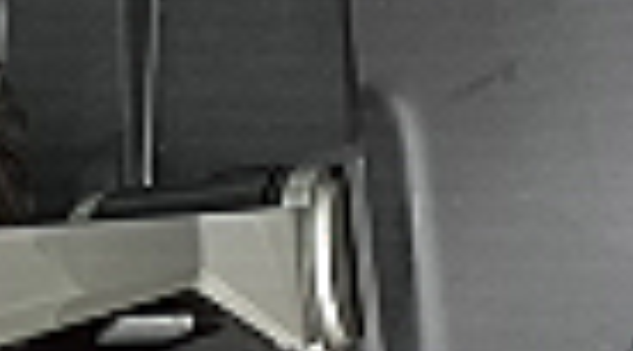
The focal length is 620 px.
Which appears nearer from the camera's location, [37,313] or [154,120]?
[37,313]

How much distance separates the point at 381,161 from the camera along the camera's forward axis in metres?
0.391

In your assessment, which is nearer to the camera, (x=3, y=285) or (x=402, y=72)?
(x=3, y=285)

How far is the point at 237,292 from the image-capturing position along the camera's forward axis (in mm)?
277

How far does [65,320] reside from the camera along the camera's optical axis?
7.25 inches

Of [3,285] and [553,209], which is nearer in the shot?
[3,285]

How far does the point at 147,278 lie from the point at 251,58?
0.907 ft

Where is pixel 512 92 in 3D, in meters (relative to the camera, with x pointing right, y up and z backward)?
(0.121, 0.051, -0.395)

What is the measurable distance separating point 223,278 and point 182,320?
26 millimetres

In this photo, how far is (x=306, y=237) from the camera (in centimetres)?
32.3

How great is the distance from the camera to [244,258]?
283 millimetres

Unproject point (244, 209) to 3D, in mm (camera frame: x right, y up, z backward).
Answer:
(-36, -17, -305)

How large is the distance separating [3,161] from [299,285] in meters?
0.203

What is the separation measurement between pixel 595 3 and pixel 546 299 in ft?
0.597

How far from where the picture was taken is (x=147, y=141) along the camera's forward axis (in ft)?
1.601

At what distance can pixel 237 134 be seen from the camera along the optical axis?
1.522 ft

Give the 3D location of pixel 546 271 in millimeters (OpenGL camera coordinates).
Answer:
(137, -58, -377)

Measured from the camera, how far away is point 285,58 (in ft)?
1.497

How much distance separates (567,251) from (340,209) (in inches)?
5.57

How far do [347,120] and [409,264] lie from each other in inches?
4.44

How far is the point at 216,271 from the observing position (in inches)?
10.50
